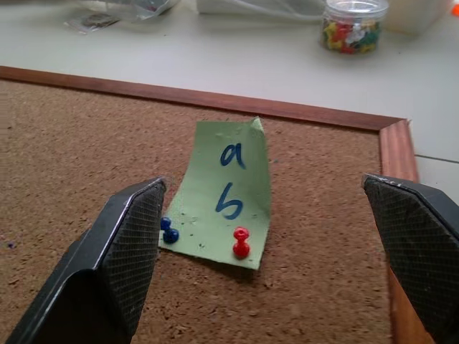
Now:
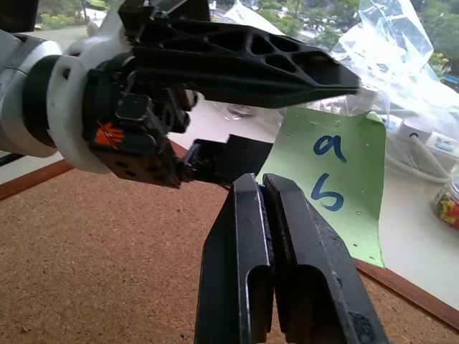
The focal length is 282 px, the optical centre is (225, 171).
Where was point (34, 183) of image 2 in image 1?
out of view
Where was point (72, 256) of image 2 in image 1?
out of view
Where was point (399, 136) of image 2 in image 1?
out of view
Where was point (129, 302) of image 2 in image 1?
out of view
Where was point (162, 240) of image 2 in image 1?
out of view
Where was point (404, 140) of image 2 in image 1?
out of view
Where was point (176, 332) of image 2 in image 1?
[1, 246]
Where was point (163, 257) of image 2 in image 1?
out of view
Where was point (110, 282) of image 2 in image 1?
out of view
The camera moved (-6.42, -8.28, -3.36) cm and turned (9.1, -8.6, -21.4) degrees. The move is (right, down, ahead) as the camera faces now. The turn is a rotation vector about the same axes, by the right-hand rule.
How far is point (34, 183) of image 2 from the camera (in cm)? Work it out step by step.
Same point in image 1: out of view, so can't triangulate
Depth by eye ≈ 25.5 cm
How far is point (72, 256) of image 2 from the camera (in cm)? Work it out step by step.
Same point in image 1: out of view, so can't triangulate
Depth by eye ≈ 20.5 cm
